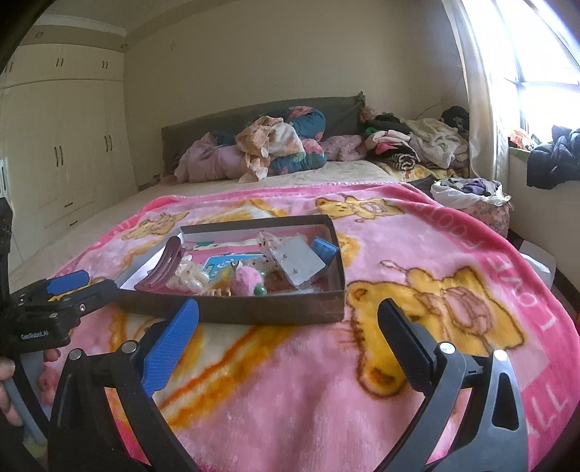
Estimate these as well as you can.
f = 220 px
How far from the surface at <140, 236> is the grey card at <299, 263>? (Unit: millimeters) I'd say 499 millimeters.
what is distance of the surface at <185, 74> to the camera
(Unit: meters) The depth is 1.859 meters.
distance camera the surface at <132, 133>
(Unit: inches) Roughly 85.7 inches from the viewpoint.
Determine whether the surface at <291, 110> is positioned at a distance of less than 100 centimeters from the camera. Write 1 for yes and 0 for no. 0
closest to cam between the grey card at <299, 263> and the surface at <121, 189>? The grey card at <299, 263> is the nearer one.
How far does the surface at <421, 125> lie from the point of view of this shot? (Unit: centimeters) Maybe 143.0 centimeters.
